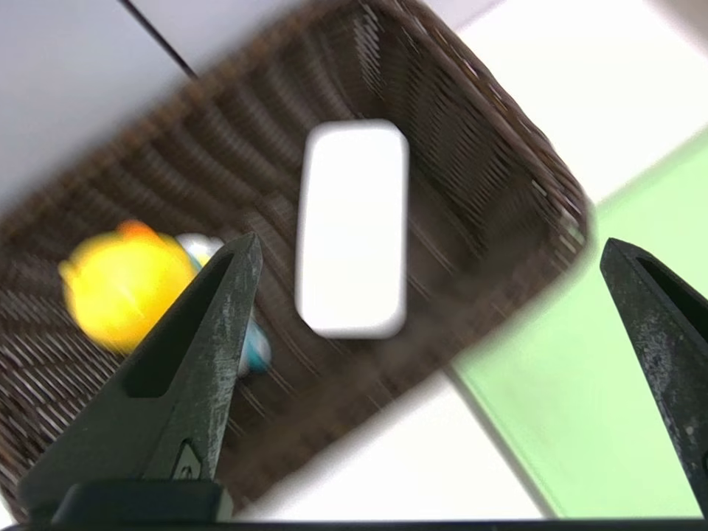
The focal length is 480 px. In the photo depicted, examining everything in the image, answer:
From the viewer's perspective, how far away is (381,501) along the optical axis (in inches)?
11.30

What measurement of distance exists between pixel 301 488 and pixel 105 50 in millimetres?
263

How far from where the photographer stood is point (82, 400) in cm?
28.5

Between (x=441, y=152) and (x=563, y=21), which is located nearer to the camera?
(x=441, y=152)

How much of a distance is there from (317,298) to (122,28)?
0.16 m

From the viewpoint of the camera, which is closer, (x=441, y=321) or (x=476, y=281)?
(x=441, y=321)

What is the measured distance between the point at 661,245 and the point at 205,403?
29.3 cm

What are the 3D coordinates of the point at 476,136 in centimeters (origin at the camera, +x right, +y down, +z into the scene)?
(6.3, -6.6, 24.0)

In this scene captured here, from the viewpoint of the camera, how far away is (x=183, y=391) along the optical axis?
0.08 metres

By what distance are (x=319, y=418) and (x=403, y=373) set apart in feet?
0.13

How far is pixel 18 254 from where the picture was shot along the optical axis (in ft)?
0.91

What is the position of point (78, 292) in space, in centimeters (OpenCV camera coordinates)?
(-11.5, 1.1, 20.9)

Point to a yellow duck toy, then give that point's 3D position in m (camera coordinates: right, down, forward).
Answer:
[122,284], at (-0.099, 0.008, 0.212)

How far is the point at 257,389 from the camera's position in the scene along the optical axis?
31.2cm

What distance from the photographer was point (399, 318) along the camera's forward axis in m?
0.29

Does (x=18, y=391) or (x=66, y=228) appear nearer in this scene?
(x=18, y=391)

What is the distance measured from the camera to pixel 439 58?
0.756 feet

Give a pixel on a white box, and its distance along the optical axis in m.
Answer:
[352, 228], 0.281 m

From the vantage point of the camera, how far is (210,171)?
0.999 ft
